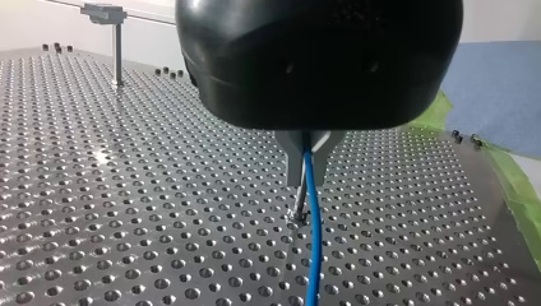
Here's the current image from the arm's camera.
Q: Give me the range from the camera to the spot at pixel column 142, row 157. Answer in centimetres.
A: 39.1 cm
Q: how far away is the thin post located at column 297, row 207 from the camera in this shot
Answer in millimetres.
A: 332 mm
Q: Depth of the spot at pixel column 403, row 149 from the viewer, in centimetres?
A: 55.1 cm
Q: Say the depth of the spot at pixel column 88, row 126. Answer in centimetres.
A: 43.8 cm
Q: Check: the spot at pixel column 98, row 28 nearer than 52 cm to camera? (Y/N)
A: N
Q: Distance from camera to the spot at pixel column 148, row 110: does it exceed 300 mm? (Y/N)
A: Y
